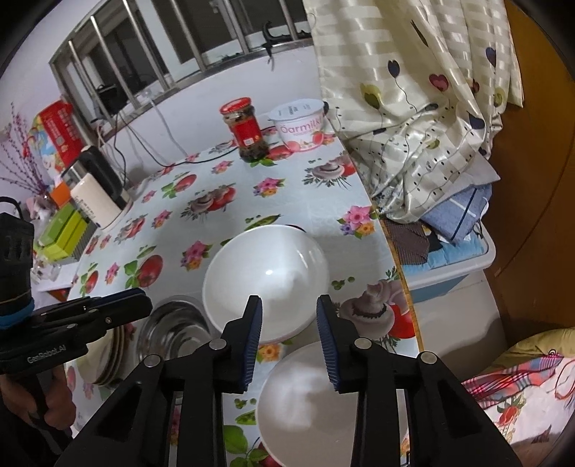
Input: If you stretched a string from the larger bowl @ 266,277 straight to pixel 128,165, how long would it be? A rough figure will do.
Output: 34 inches
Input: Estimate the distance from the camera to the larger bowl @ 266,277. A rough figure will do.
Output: Looks like 8 inches.
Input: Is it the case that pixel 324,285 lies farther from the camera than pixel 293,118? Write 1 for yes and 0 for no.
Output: 0
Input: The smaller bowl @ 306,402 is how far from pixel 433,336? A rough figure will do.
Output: Roughly 34 inches.
